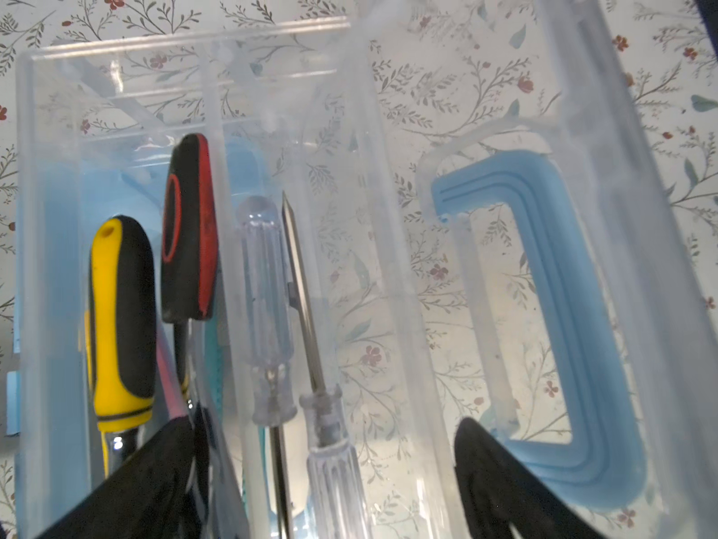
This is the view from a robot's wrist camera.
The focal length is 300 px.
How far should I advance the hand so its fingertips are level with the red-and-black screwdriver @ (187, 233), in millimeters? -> Approximately 47 mm
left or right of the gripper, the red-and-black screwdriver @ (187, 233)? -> Left
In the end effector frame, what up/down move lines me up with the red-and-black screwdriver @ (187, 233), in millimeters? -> Up 45 mm
